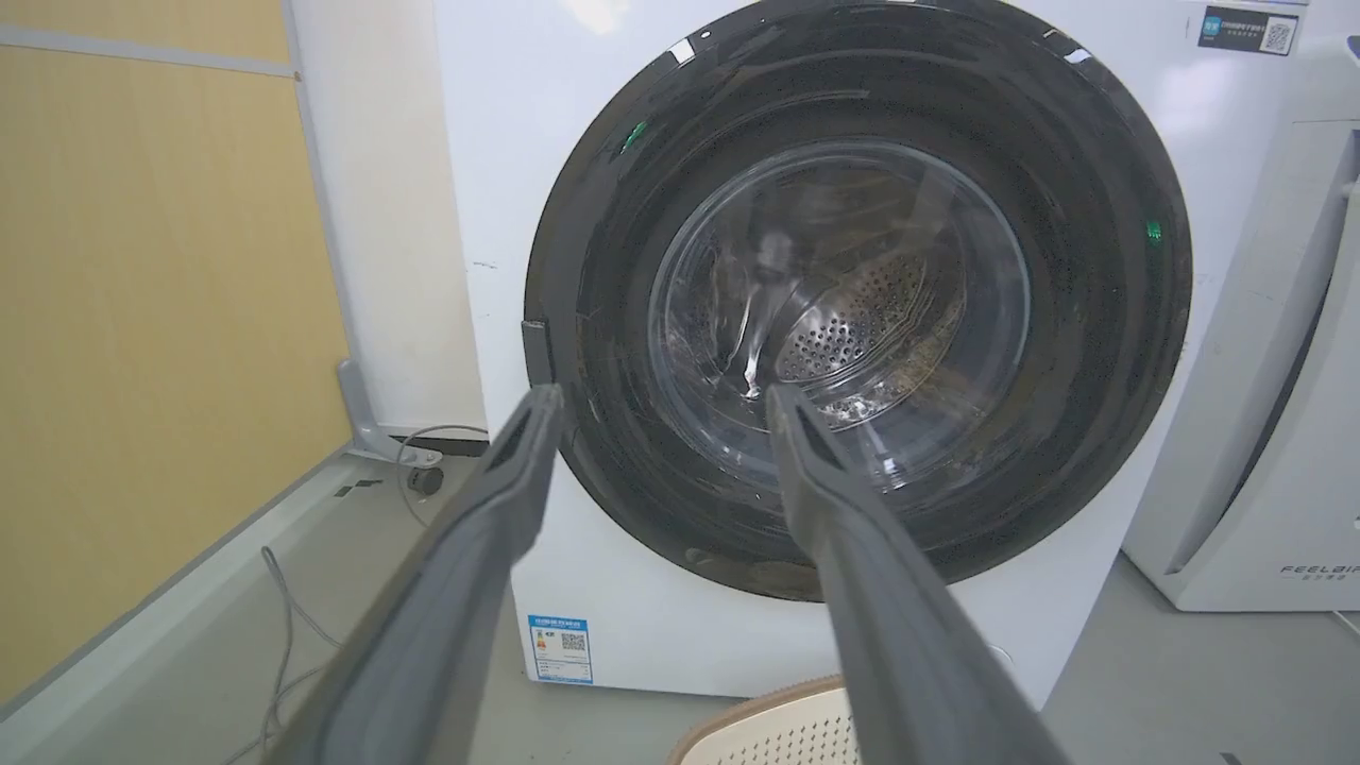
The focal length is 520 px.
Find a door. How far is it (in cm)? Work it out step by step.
Position in the image: (1083, 352)
Edges: (524, 300), (1188, 300)
Size in pixels = 1188 - 524 = 664 px
Actual size ≈ 47.8 cm
Distance = focal length · actual size / size in pixels = 520 · 47.8 / 664 = 37.4 cm
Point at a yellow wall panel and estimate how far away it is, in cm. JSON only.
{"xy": [137, 319], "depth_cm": 65.9}
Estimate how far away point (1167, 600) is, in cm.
75.2
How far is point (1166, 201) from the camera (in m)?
0.323
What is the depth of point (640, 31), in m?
0.362
